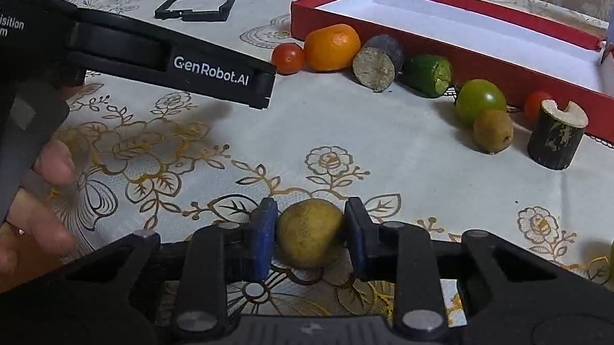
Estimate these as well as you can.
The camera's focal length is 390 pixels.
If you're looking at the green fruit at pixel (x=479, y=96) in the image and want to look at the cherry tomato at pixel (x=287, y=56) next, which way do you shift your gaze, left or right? left
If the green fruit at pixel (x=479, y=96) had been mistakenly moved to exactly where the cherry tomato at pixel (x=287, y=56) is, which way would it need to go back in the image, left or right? right
